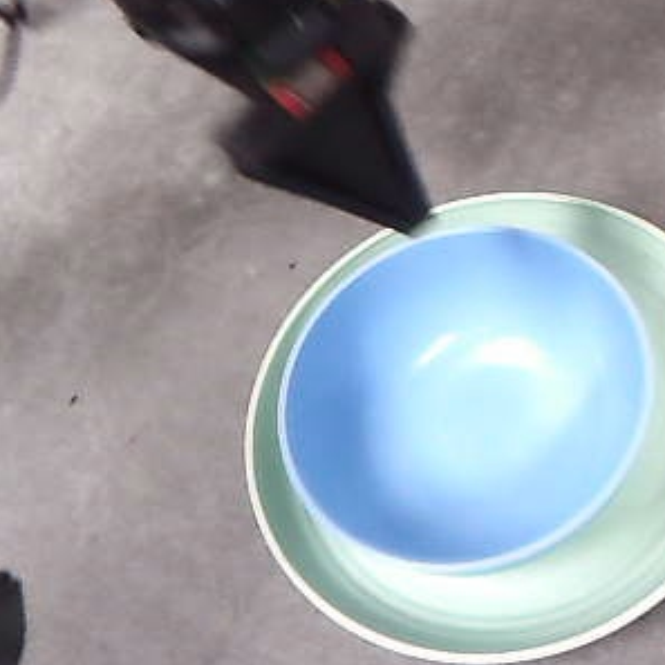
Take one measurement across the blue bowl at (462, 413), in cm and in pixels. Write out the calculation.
True size ≈ 13.3 cm
Opposite edges: (397, 556), (536, 233)
Size in the image = √((536 − 397)² + (556 − 233)²) = 352 px
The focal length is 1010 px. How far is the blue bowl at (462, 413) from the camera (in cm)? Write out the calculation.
Depth = focal length × true size / size in the image = 1010 × 13.3 / 352 = 38.2 cm
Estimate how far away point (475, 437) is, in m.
0.41
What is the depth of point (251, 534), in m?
0.42
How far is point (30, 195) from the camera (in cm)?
55.5
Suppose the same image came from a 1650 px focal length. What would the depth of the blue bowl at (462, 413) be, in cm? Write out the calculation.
Depth = focal length × true size / size in the image = 1650 × 13.3 / 352 = 62.3 cm
